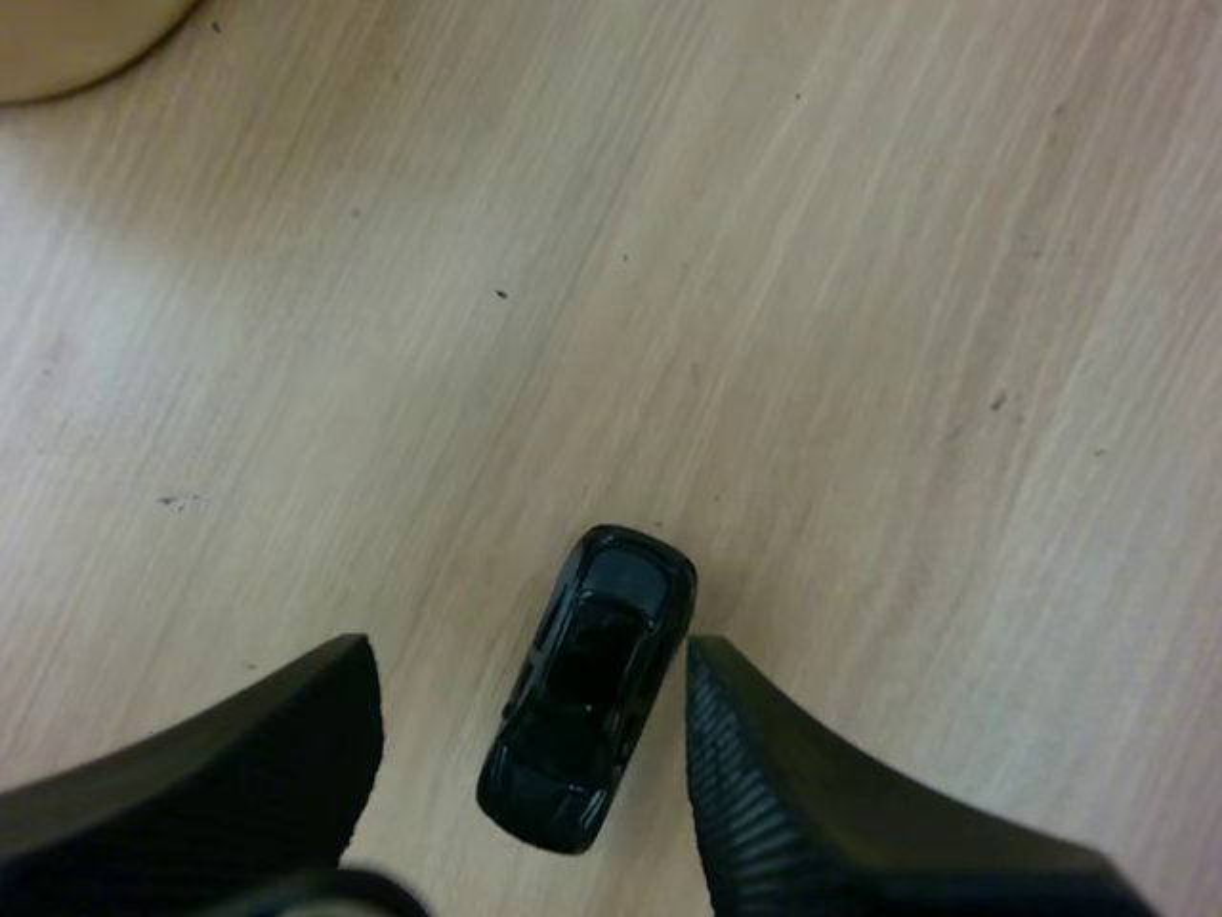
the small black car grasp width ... 2.7 centimeters
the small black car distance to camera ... 14.6 centimeters
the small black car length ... 6.6 centimeters
